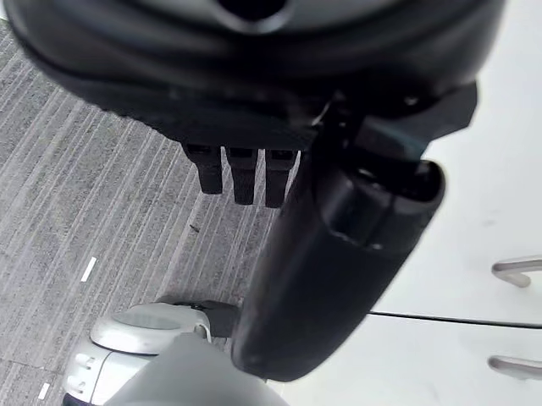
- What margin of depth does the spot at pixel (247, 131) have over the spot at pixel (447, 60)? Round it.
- around 2 centimeters
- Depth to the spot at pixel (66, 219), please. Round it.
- around 55 centimeters
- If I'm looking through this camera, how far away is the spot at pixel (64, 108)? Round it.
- around 61 centimeters
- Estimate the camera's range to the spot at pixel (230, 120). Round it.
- around 6 centimeters
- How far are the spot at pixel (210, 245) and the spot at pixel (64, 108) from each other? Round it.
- around 47 centimeters
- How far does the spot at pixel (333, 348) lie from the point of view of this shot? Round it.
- around 7 centimeters
